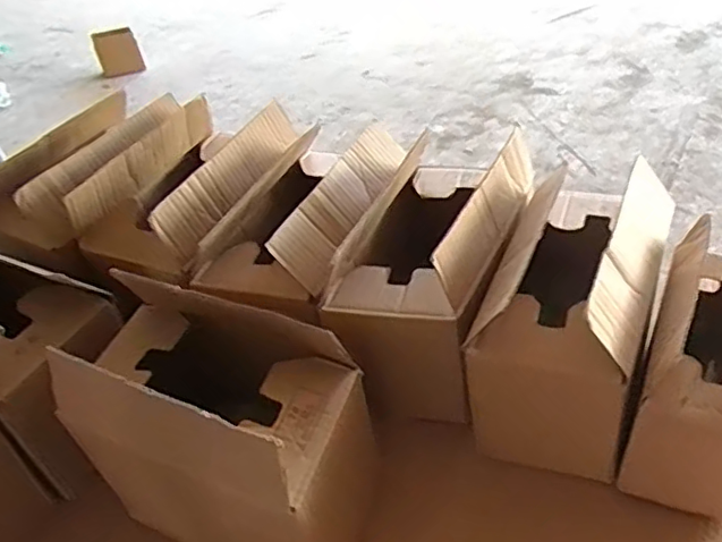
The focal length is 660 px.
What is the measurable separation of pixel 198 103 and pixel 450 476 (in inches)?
19.72

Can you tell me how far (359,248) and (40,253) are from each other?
0.351m

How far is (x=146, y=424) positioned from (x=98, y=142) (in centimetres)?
37.0

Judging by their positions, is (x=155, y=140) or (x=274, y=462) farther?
(x=155, y=140)

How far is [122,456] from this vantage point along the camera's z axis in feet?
1.850

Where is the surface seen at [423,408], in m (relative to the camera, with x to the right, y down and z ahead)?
(0.063, 0.136, 0.656)

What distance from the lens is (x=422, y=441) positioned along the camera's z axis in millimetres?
652

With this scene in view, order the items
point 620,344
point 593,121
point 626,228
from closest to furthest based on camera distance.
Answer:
point 620,344, point 626,228, point 593,121

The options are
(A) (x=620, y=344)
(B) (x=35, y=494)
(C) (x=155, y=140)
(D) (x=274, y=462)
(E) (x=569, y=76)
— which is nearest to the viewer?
(D) (x=274, y=462)

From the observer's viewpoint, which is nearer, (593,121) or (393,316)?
(393,316)

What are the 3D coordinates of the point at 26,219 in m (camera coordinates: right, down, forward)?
(-0.355, -0.055, 0.752)

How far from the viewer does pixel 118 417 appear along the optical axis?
0.531 metres

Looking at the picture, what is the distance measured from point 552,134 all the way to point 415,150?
6.158 feet

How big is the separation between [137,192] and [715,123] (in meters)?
2.235

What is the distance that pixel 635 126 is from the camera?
233.4 centimetres

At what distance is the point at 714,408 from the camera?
0.478 meters

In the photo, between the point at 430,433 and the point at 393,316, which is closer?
the point at 393,316

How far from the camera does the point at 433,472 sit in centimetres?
63.3

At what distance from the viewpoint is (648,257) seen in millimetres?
554

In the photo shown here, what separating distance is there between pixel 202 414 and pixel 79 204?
1.089 feet

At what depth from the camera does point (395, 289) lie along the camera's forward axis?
23.78 inches

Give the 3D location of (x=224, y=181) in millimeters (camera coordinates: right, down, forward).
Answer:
(-141, -94, 719)

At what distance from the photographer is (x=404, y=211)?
694 mm
